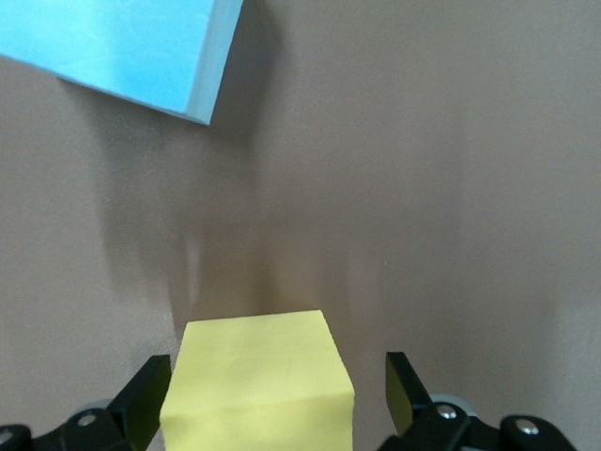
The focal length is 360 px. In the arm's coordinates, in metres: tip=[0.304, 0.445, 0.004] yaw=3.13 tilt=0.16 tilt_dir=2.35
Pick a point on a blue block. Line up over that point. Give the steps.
Blue block: pixel (132, 48)
Spot straight below the gripper: (277, 348)
Gap right in the picture ≈ -0.035 m
Gap up in the picture ≈ 0.118 m
Picture right, in the arm's axes = (cos(yaw), sin(yaw)) = (cos(3.13), sin(3.13)) = (-1.000, 0.012)
Picture up, in the arm's axes = (-sin(yaw), cos(yaw)) = (-0.012, -1.000)
Move = gap right × picture right + gap up × picture up = -0.035 × (-1.000, 0.012) + 0.118 × (-0.012, -1.000) = (0.034, -0.118) m
Goal = tip + move = (0.304, 0.445) + (0.034, -0.118) = (0.338, 0.327) m
Distance to move = √(0.034² + (-0.118)²) = 0.123 m
Lined up before moving (within 0.02 m)? 0.123 ≥ 0.02, so no
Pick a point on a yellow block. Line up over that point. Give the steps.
Yellow block: pixel (254, 380)
Spot straight below the gripper: (277, 348)
Gap right in the picture ≈ -0.010 m
Gap up in the picture ≈ 0.019 m, ignoring height (the point only appears below the landing spot because of the viewpoint)
Picture right, in the arm's axes = (cos(yaw), sin(yaw)) = (cos(3.13), sin(3.13)) = (-1.000, 0.012)
Picture up, in the arm's axes = (-sin(yaw), cos(yaw)) = (-0.012, -1.000)
Move = gap right × picture right + gap up × picture up = -0.010 × (-1.000, 0.012) + 0.019 × (-0.012, -1.000) = (0.010, -0.019) m
Goal = tip + move = (0.304, 0.445) + (0.010, -0.019) = (0.314, 0.426) m
Distance to move = √(0.010² + (-0.019)²) = 0.021 m
Lined up before moving (within 0.02 m)? 0.021 ≥ 0.02, so no
